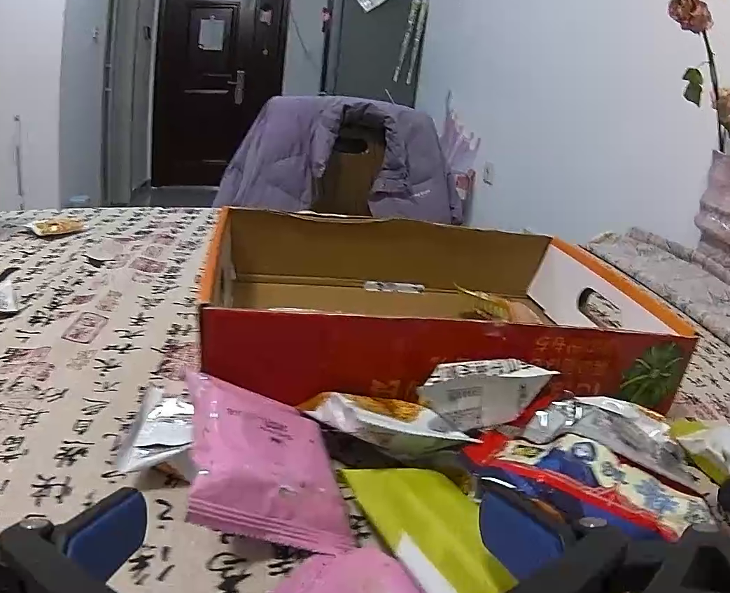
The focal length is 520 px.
Between the pink packet @ (263, 465) and the open red cardboard box @ (389, 353), the nearer to the camera turns out to be the pink packet.
The range from the camera to the purple jacket @ (290, 156) is 125.6 centimetres.
Between point (183, 591) and point (211, 152), the one more in the foreground is point (183, 591).
The green-yellow packet @ (431, 521) appears at a camera distance of 18.0 centimetres.
The Euclidean distance from the purple jacket @ (290, 156) to the pink packet @ (263, 465) measures 114.6 centimetres.
